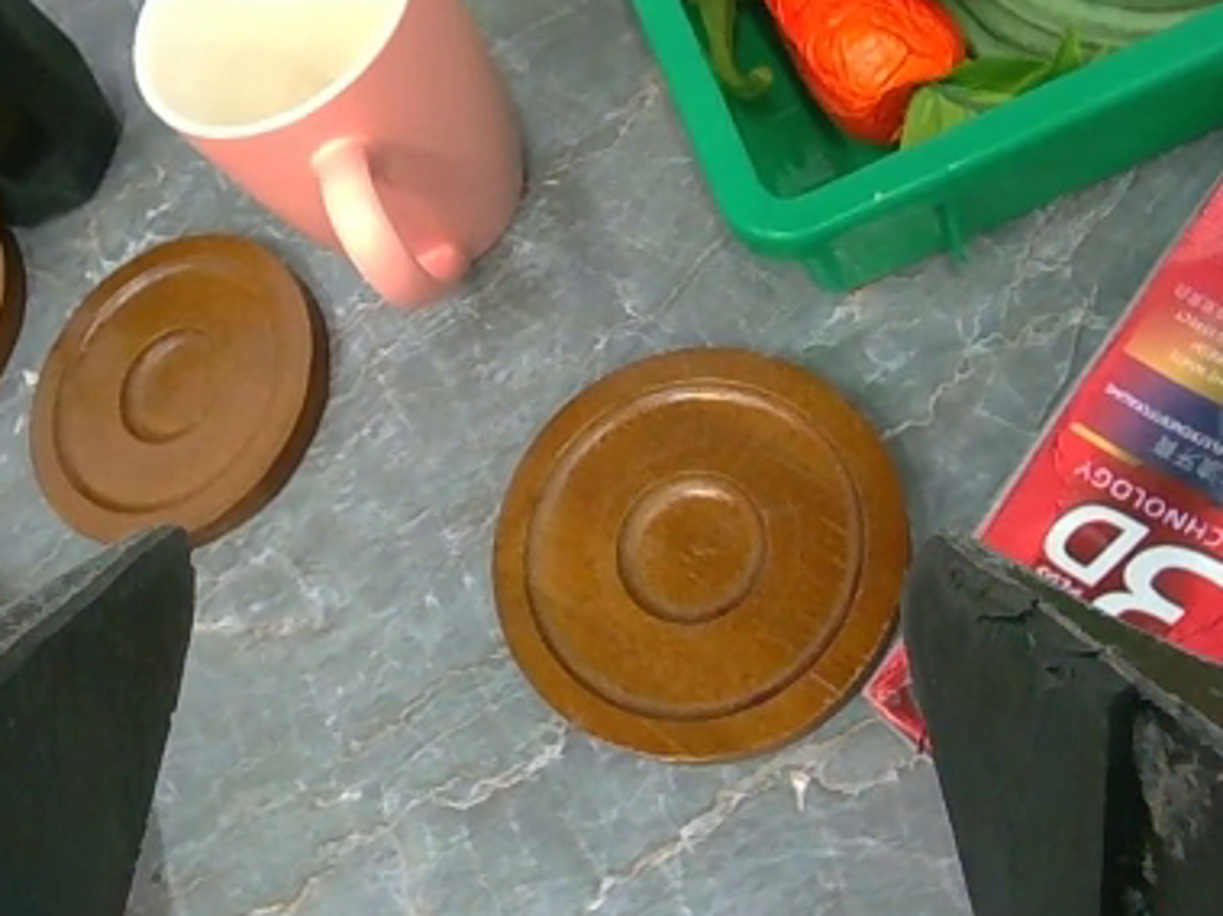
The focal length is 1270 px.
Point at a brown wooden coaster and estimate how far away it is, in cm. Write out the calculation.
Position in the image: (705, 520)
Edges: (650, 754), (750, 356)
Size in the image = sqrt((750 - 650)**2 + (754 - 356)**2) = 410 px
Physical size ~ 10.6 cm
Depth = focal length * physical size / size in the image = 1270 * 10.6 / 410 = 32.8 cm
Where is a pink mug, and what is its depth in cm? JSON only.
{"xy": [311, 46], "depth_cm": 36.0}
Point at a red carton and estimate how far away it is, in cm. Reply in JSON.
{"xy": [1214, 449], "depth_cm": 26.1}
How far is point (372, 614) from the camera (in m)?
0.36
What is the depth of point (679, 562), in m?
0.33
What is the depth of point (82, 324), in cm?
43.3
